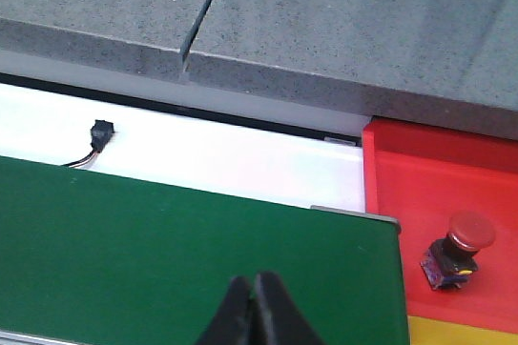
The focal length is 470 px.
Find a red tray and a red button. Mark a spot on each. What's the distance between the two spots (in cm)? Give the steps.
Red tray: pixel (427, 172), depth ≈ 55.5 cm
Red button: pixel (472, 232), depth ≈ 39.6 cm
Offset across the image ≈ 5.8 cm
Depth offset = 55.5 − 39.6 = 15.9 cm
Straight-line distance = √(offset across the image² + depth offset²) = √(5.8² + 15.9²) = 16.9 cm
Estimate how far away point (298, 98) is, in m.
0.523
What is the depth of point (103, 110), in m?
0.566
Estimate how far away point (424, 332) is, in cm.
39.3
